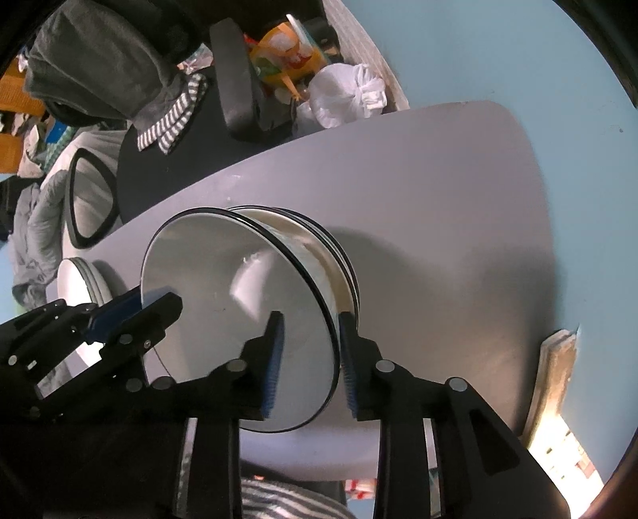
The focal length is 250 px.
1. camera to the bowl at 239,311 distance pls
Measure in m. Digits only.
0.148
2. camera to the spot at pixel 509,226 distance pls
Measure in m. Digits only.
0.142
3. camera to the spot at pixel 469,336 distance pls
Measure in m. Digits only.
0.157
4. camera to the spot at pixel 476,194 distance pls
Measure in m. Digits only.
0.148
5. camera to the spot at pixel 223,181 distance pls
Measure in m. Digits only.
0.194
